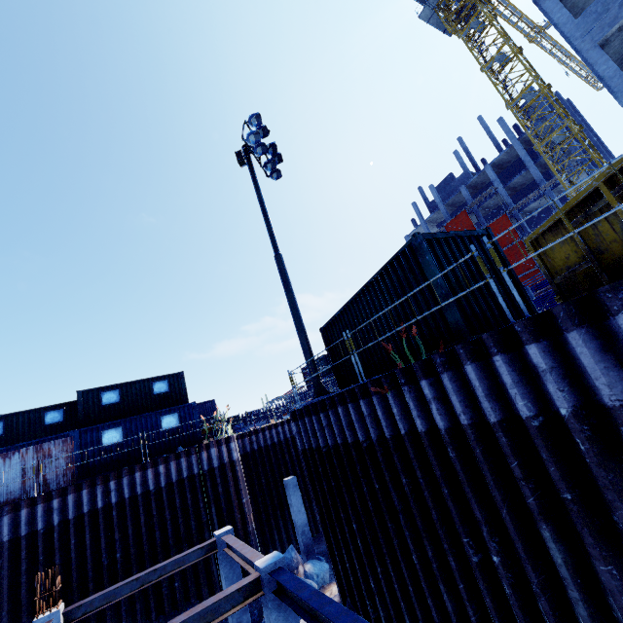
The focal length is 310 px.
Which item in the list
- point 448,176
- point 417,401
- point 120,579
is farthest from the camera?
point 448,176

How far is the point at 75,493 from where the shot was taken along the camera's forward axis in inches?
529

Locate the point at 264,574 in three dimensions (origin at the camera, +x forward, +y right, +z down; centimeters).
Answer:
(716, -109, 606)

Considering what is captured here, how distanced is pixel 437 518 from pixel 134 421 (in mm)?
17074

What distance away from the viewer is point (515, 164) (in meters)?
43.3

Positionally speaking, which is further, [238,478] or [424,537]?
[238,478]

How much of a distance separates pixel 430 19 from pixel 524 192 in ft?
78.7

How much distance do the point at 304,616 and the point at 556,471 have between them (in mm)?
5208

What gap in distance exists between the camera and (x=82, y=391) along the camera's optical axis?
62.3 ft

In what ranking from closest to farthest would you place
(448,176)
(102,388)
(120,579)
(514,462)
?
(514,462) < (120,579) < (102,388) < (448,176)

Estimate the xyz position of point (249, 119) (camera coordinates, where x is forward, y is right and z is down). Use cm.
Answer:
(1243, -247, -767)

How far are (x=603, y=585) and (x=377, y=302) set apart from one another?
242 inches

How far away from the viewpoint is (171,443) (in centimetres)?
1781

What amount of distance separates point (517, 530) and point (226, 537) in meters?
9.97

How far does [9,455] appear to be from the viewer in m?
14.7

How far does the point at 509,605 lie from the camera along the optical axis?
495cm

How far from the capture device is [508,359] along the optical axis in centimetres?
453

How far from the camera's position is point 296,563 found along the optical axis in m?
14.5

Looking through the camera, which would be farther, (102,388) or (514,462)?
(102,388)

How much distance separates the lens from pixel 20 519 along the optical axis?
486 inches

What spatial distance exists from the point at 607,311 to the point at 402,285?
13.7 ft

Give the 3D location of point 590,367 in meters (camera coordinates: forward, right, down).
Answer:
(3.70, 3.31, 0.66)
